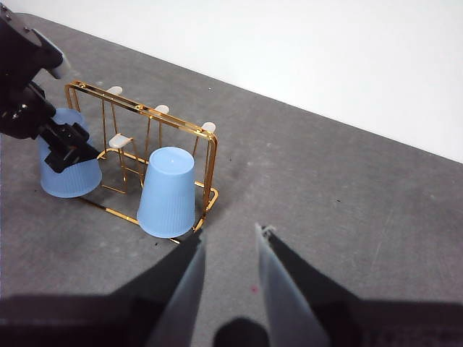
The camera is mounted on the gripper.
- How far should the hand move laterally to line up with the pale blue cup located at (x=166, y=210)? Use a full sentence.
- Measured sideways from the fingers, the position of the pale blue cup located at (x=166, y=210) is 3.5 inches left.
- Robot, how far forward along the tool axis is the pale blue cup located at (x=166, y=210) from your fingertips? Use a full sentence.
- Ignoring sideways offset, the pale blue cup located at (x=166, y=210) is ahead of the fingertips along the approach axis by 10.0 inches.
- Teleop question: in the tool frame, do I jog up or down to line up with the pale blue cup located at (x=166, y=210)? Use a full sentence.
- In the gripper's own frame, pointing straight at the pale blue cup located at (x=166, y=210) requires the gripper to move down.
